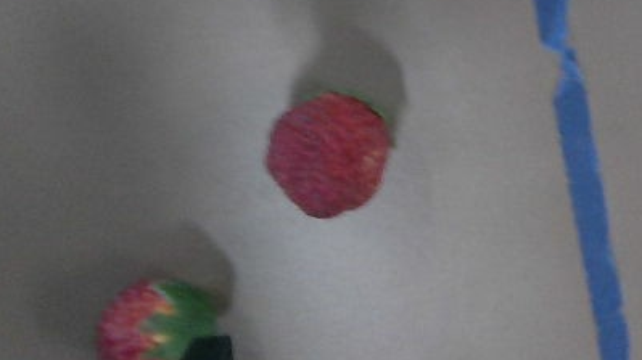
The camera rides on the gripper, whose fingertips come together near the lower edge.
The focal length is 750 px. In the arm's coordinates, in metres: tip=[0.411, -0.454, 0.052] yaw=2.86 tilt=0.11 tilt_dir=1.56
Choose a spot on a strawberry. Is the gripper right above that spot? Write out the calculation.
Strawberry: pixel (330, 142)
Where the gripper would land: (437, 240)
Error right in the picture ~ -0.027 m
Error up in the picture ~ 0.040 m
Picture right, in the arm's axes = (cos(yaw), sin(yaw)) = (cos(2.86), sin(2.86)) = (-0.961, 0.278)
Picture up, in the arm's axes = (-sin(yaw), cos(yaw)) = (-0.278, -0.961)
Move = error right * picture right + error up * picture up = -0.027 * (-0.961, 0.278) + 0.040 * (-0.278, -0.961) = (0.015, -0.046) m
Target = tip + move = (0.411, -0.454) + (0.015, -0.046) = (0.426, -0.500) m
Length of the move = sqrt(0.015**2 + (-0.046)**2) = 0.048 m
Lined up (within 0.02 m)? 0.048 >= 0.02, so no
